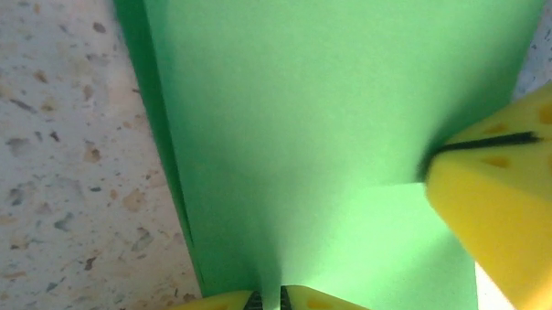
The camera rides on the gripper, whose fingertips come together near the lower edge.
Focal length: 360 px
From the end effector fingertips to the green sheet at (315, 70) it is 5.9 cm.
